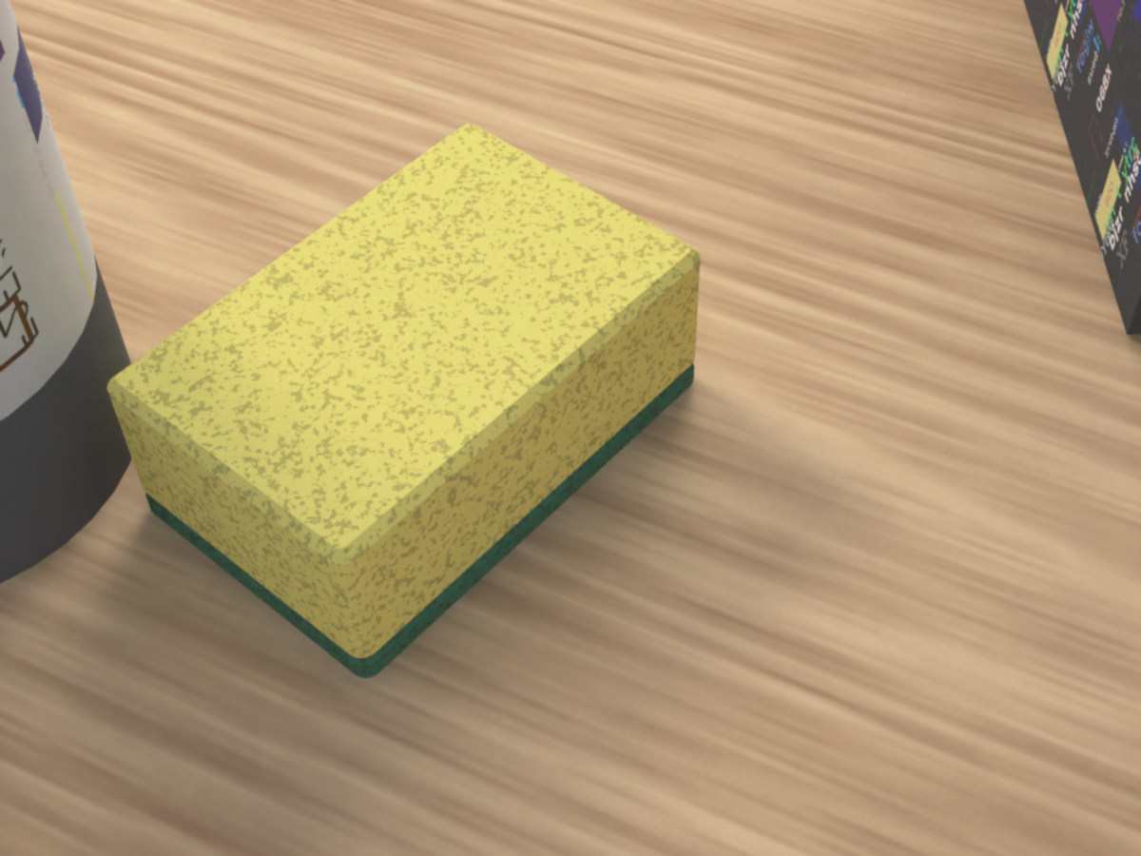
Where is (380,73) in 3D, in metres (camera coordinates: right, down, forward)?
(-0.050, -0.093, 0.424)

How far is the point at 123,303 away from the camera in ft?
1.216

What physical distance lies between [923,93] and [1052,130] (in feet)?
0.110

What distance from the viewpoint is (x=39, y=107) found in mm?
288

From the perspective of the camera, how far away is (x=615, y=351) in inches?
12.32

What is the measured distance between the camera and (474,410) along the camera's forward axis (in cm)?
29.5

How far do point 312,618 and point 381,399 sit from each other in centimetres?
4.3

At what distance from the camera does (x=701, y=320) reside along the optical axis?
1.192 ft

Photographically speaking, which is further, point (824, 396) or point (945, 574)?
point (824, 396)

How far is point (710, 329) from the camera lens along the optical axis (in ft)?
1.186

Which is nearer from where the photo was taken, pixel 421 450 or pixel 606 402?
pixel 421 450

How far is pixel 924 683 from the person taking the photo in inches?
11.86

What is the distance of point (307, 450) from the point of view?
0.950 feet

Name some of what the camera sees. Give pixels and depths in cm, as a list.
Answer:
- sponge [412, 391]: 29.8 cm

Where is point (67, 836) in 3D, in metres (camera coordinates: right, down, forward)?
(-0.089, 0.072, 0.285)

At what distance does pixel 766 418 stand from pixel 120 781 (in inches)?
5.88

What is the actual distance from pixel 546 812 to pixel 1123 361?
164 millimetres

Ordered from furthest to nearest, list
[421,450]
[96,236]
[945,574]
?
[96,236], [945,574], [421,450]
